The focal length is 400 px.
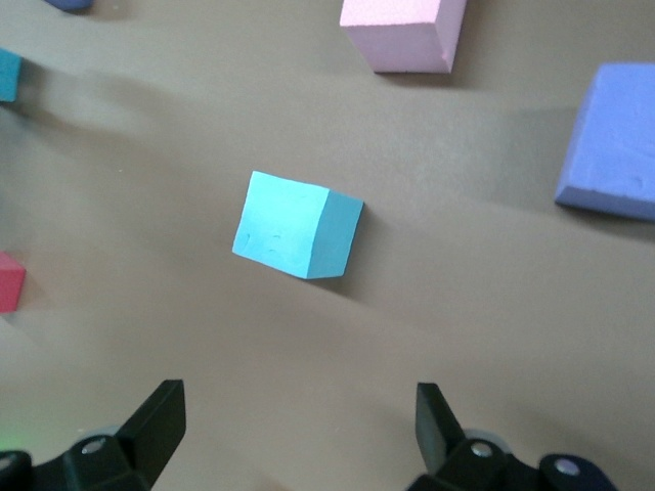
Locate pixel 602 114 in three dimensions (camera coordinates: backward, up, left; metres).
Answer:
(-0.190, 0.064, -0.132)

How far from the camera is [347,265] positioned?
0.310 metres

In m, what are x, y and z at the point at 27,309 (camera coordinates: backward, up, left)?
(-0.492, -0.078, 0.380)

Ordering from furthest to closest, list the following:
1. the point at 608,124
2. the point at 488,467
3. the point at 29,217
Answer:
the point at 29,217, the point at 608,124, the point at 488,467

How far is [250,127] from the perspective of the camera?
356mm

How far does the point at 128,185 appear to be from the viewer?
0.421 metres

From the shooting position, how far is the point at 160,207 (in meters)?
0.399

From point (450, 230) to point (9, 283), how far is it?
51.8 centimetres

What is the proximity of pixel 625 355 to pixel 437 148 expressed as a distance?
0.572ft

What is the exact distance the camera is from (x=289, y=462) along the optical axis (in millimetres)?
325

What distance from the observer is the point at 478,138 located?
0.272 meters

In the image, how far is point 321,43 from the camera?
0.328 metres

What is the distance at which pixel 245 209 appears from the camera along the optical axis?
0.901 feet

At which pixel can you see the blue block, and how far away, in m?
(298,225), 0.256 m

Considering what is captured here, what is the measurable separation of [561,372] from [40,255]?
0.561 metres

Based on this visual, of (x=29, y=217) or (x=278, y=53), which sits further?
(x=29, y=217)

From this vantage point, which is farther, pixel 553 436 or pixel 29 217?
pixel 29 217

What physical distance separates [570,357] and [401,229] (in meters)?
0.135
